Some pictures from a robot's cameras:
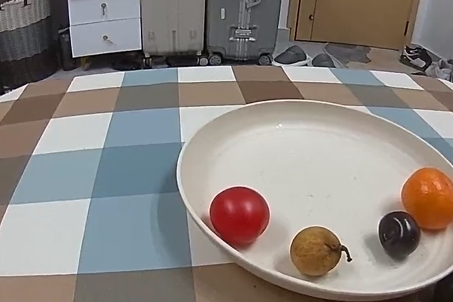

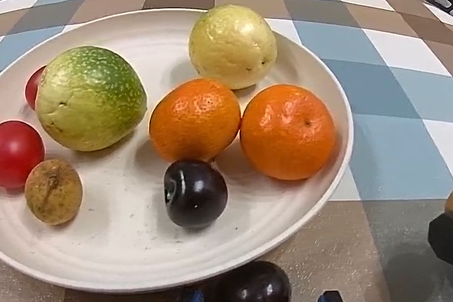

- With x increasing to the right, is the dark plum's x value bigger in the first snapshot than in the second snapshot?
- Yes.
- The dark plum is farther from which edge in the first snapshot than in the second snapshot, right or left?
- Left.
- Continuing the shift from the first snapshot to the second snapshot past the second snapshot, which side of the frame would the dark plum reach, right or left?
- Left.
